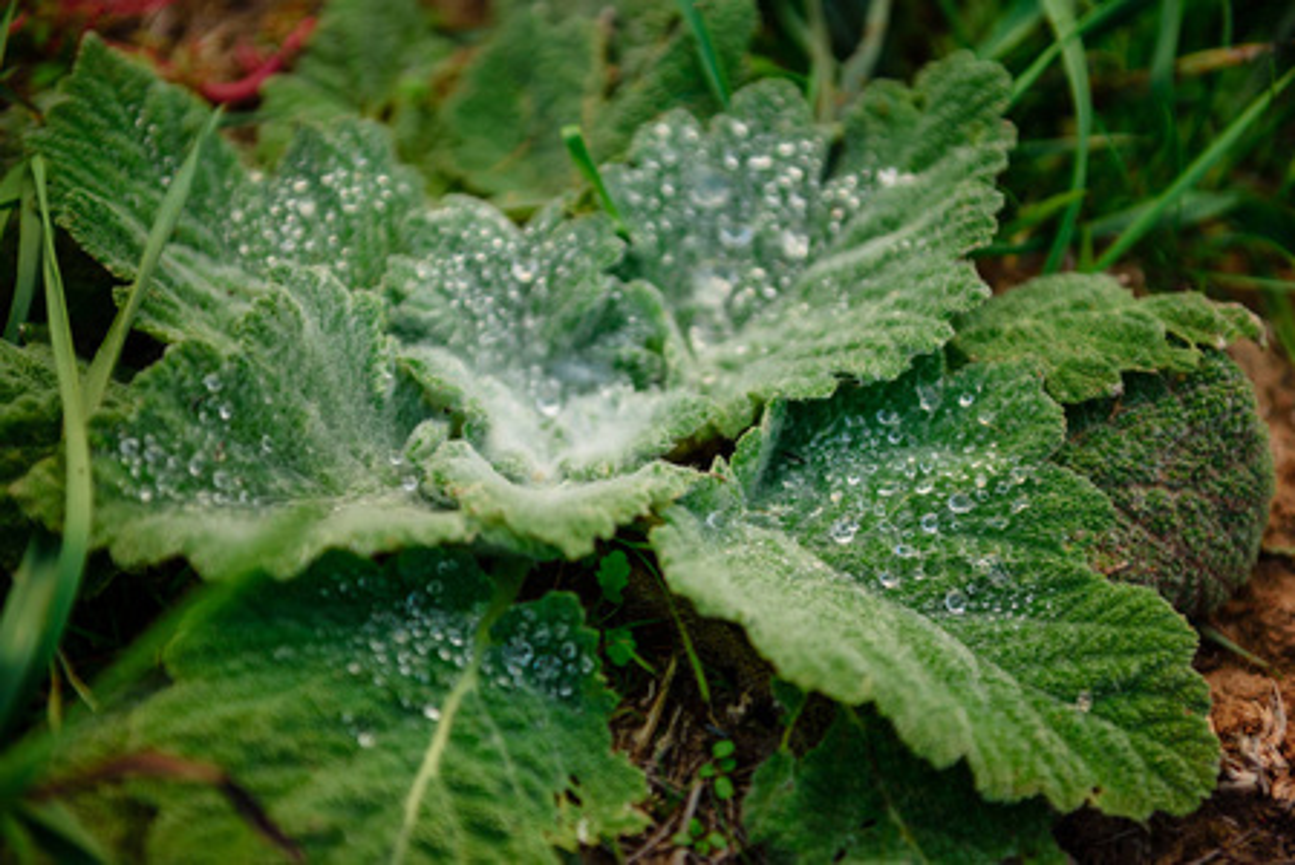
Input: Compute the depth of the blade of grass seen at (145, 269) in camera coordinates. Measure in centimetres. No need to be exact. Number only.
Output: 31
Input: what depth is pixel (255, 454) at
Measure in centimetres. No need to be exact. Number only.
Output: 29
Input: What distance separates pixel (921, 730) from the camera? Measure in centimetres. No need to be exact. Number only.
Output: 26
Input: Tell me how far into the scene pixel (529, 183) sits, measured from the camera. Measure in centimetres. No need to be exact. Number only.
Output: 40
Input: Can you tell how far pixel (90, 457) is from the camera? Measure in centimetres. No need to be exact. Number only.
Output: 26
